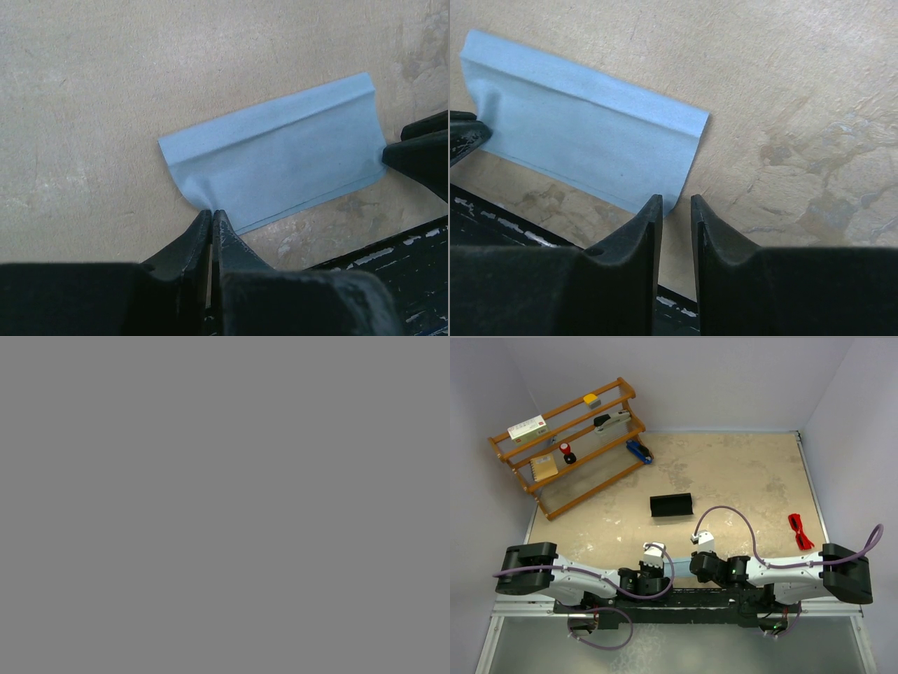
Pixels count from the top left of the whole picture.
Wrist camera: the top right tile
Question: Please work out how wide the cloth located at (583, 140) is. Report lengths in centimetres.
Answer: 7 centimetres

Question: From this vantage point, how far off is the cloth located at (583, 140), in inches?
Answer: 6 inches

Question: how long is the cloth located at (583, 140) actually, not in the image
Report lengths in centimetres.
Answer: 14 centimetres

